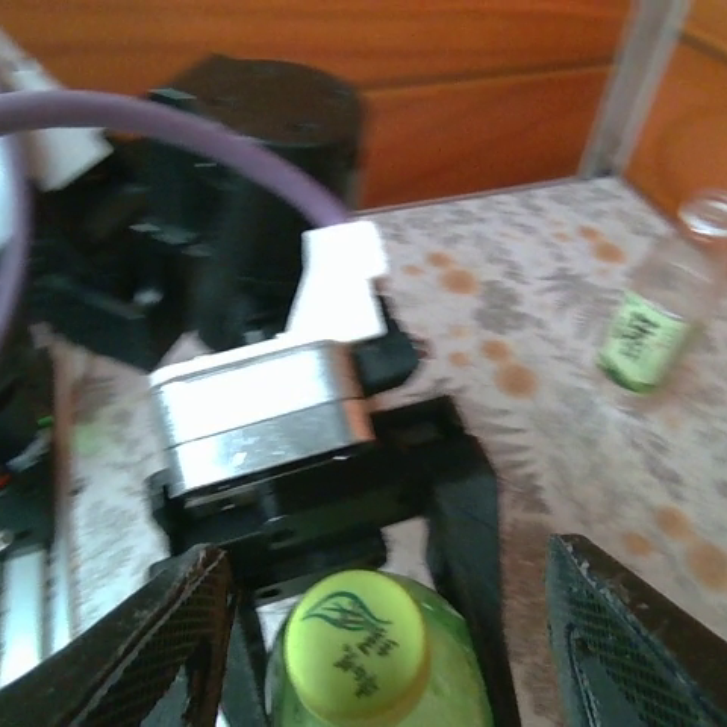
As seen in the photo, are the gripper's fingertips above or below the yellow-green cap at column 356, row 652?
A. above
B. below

A

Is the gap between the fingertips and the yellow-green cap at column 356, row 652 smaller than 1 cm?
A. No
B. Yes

A

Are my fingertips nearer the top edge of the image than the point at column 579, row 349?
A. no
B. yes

A

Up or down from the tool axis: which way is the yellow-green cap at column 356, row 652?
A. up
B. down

B

